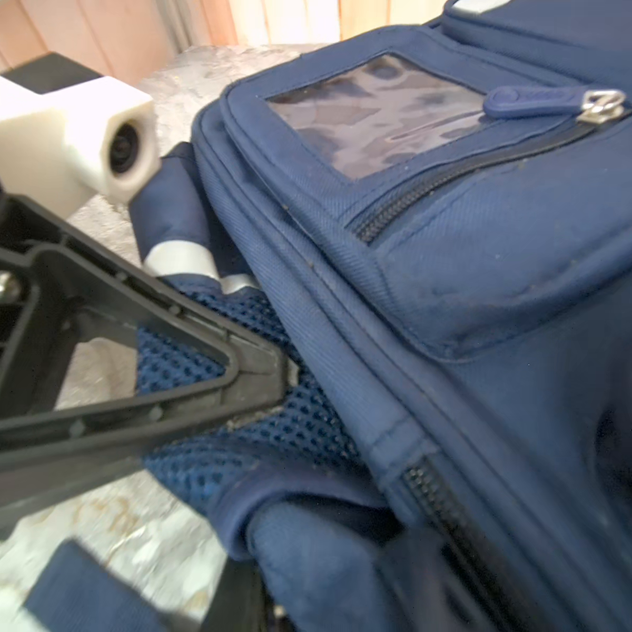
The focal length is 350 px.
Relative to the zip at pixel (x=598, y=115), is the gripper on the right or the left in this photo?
Left.

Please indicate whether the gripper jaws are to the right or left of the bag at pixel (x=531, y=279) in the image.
Left.

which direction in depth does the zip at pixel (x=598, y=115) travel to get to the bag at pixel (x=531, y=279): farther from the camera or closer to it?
Closer.

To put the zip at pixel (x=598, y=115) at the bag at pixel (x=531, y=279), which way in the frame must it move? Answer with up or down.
Down.

